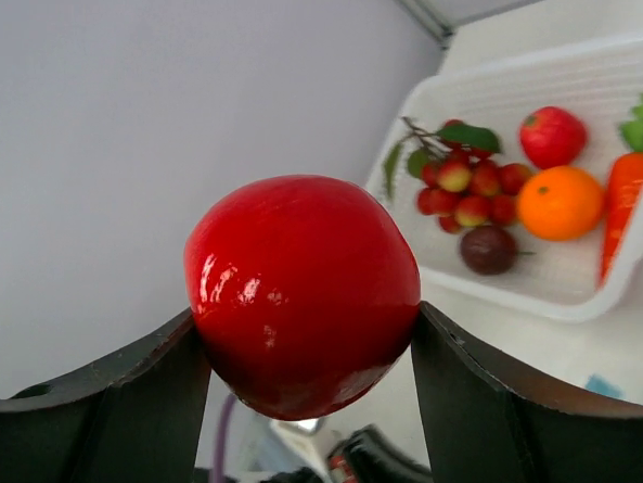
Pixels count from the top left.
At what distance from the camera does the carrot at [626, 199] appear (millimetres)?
381

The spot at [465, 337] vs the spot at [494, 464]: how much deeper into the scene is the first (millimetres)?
36

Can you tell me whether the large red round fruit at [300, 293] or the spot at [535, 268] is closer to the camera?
large red round fruit at [300, 293]

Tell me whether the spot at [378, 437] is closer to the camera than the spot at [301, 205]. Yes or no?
no

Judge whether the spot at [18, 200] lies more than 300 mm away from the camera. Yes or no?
yes

